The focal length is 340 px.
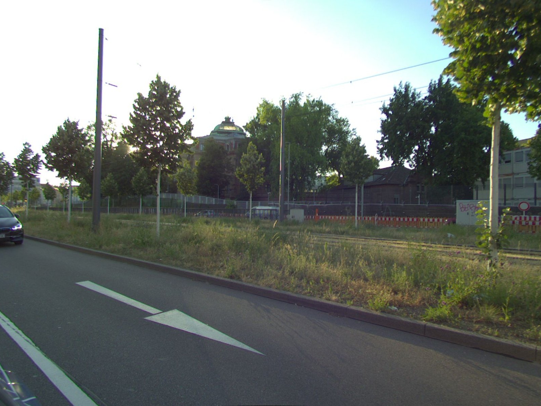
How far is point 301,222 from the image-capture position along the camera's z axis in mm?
26549

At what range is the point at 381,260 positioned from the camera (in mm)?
7896

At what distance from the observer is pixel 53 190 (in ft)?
232

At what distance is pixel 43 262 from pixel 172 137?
536cm

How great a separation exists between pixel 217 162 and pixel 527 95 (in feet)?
232

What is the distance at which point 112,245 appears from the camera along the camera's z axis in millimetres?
11517

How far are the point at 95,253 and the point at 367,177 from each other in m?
16.7

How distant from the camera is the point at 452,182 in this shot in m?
51.0

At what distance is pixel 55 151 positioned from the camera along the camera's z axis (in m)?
18.4

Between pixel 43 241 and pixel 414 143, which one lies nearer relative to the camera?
pixel 43 241

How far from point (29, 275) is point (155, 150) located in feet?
18.3

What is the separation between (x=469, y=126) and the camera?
110ft

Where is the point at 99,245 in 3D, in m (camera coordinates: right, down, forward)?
(-5.57, 1.36, 11.02)

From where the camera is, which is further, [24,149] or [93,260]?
[24,149]

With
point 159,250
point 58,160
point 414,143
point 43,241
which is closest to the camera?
point 159,250

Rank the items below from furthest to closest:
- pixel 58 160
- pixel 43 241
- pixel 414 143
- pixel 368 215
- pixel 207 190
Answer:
pixel 207 190
pixel 368 215
pixel 414 143
pixel 58 160
pixel 43 241

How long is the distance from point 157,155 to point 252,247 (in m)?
5.17

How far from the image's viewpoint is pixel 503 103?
517cm

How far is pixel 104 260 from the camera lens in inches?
367

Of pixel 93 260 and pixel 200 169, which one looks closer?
pixel 93 260

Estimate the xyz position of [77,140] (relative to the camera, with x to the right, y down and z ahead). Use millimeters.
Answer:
(-10909, -3441, 18991)

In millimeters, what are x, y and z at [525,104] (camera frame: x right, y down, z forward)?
(4218, -1578, 5582)

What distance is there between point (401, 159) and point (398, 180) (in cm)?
2544
